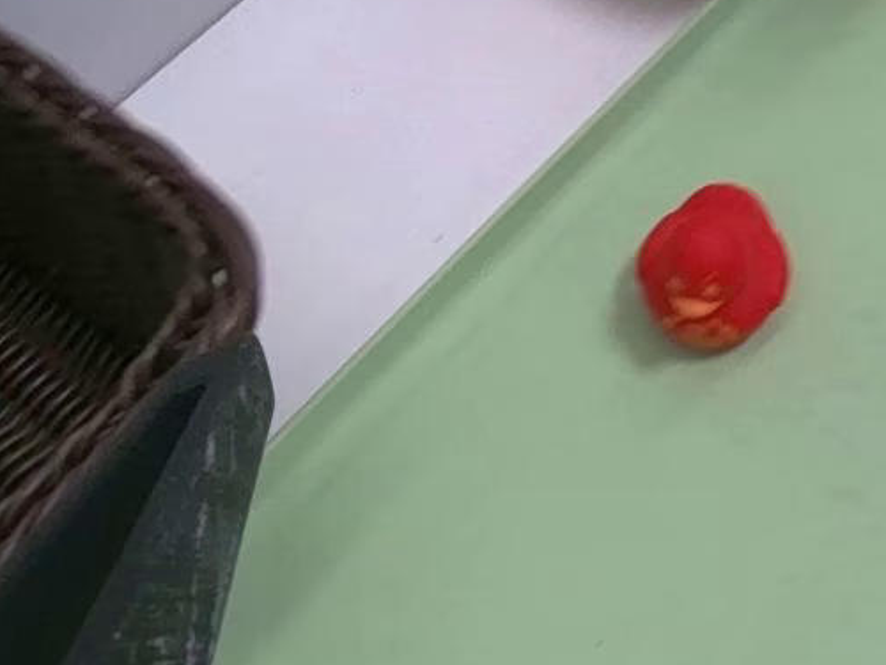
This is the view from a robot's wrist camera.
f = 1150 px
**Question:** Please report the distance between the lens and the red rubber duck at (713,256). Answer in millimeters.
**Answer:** approximately 320 mm

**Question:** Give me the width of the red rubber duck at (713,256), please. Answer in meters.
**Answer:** approximately 0.045 m

